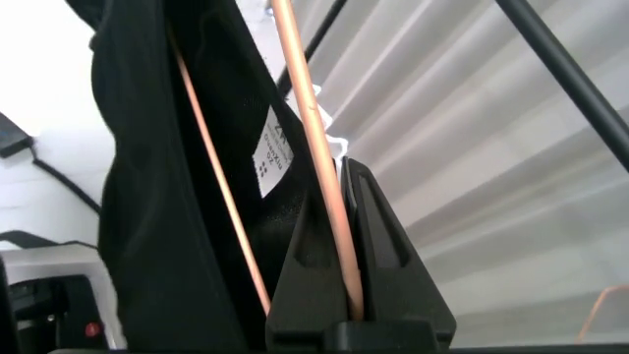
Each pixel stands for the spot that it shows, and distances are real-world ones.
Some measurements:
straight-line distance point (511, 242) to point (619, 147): 562 mm
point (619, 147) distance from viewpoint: 343 mm
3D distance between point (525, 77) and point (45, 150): 1418 mm
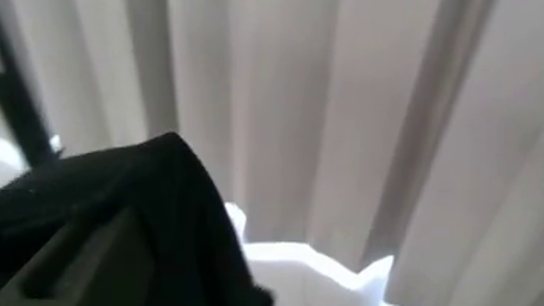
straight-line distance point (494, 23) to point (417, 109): 216 mm
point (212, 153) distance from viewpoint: 1283 mm
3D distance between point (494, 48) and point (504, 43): 18 mm
